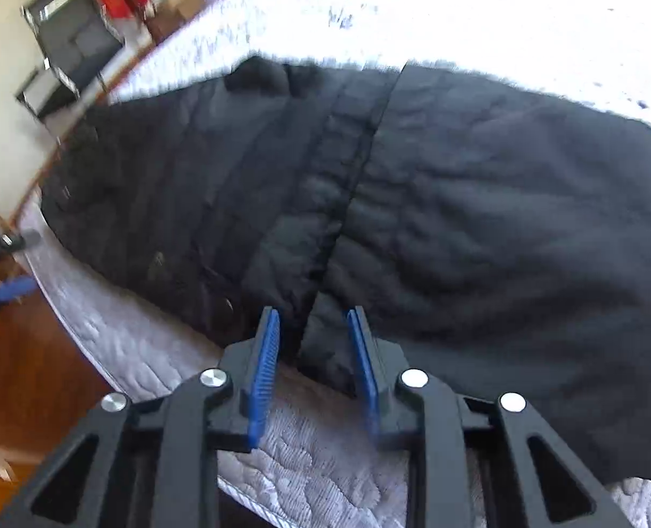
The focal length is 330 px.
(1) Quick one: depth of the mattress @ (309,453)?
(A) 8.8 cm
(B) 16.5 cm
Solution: B
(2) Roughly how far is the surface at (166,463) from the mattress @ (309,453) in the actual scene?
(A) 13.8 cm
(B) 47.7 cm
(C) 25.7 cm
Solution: A
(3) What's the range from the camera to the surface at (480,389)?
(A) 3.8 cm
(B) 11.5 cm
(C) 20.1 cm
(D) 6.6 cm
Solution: B
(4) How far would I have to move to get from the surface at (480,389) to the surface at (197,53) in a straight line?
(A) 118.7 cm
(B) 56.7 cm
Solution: B
